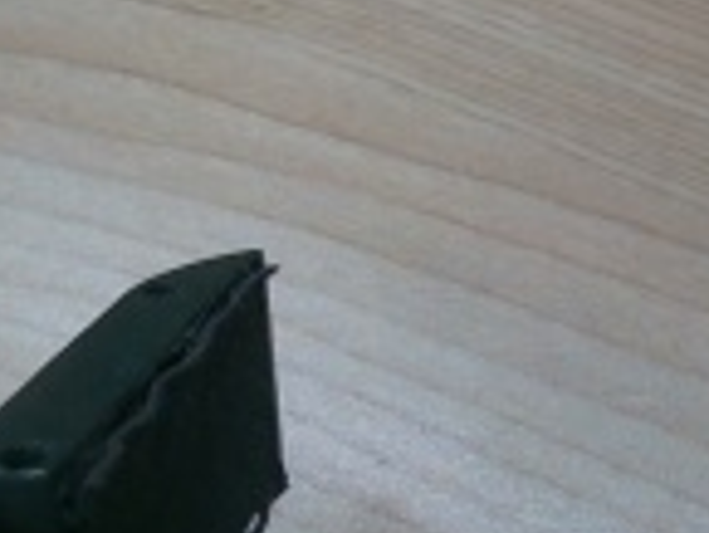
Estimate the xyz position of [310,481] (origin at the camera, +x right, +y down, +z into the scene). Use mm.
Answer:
(-4, 25, 128)

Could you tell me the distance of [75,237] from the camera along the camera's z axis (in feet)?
0.495

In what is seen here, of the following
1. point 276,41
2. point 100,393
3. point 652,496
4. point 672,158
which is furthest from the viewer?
point 276,41

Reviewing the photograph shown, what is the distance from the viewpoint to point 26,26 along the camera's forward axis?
17.1 cm

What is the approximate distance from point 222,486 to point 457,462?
0.043 meters

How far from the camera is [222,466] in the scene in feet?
0.292

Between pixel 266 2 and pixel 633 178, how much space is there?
6.3 centimetres

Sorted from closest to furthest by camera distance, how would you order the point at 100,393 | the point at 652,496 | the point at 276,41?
the point at 100,393 → the point at 652,496 → the point at 276,41

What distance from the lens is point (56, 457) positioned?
0.069 metres

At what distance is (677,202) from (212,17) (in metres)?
0.075

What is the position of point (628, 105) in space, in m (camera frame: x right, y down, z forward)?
(0.038, -0.023, 0.145)

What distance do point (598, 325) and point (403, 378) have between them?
0.025 metres

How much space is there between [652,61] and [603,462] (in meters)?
0.060

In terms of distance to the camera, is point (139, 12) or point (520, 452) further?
point (139, 12)

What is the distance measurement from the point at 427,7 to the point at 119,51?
45mm

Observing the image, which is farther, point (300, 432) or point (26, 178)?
point (26, 178)

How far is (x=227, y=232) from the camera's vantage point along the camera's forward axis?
0.483ft

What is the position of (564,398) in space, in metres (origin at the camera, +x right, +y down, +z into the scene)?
(0.025, 0.016, 0.127)

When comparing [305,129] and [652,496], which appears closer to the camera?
[652,496]

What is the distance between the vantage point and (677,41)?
0.148 metres

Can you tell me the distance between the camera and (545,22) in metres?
0.154

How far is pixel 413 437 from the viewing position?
12.8 centimetres

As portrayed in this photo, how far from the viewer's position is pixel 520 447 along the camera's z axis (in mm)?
125
